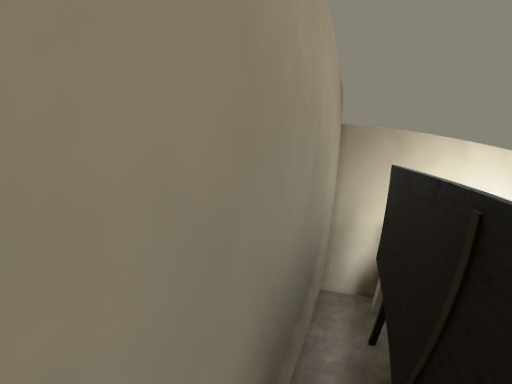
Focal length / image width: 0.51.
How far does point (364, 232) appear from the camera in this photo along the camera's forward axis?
7.200 feet

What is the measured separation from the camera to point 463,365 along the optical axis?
0.781 ft

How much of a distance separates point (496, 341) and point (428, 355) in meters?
0.22

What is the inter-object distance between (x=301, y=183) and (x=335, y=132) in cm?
104.0

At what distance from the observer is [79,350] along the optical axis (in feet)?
0.27

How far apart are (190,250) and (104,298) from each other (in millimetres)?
74

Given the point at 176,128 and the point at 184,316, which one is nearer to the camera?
the point at 176,128

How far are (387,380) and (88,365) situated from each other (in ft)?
6.03

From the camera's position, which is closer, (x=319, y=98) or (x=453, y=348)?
(x=453, y=348)

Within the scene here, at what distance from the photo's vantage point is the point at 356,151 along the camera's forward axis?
2.12 meters

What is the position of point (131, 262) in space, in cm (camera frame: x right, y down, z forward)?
(-6.2, 3.5, 11.6)

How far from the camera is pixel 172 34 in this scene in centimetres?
11.8

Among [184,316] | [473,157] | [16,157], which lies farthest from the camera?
[473,157]

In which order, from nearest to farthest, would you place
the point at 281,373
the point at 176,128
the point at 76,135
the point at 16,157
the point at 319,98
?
the point at 16,157, the point at 76,135, the point at 176,128, the point at 319,98, the point at 281,373

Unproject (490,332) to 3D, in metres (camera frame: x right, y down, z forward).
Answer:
(0.309, 0.185, 0.207)

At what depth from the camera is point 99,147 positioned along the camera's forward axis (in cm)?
9.2

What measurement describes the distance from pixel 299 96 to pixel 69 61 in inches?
15.78

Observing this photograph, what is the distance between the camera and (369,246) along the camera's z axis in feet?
7.20

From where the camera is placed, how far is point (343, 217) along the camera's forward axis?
2246 millimetres

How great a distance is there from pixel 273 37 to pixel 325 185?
0.93 m

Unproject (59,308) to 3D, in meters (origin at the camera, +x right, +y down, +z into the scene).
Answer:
(-0.078, 0.046, 0.075)

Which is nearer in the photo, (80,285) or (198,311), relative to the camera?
(80,285)

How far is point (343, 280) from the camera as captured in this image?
7.618ft
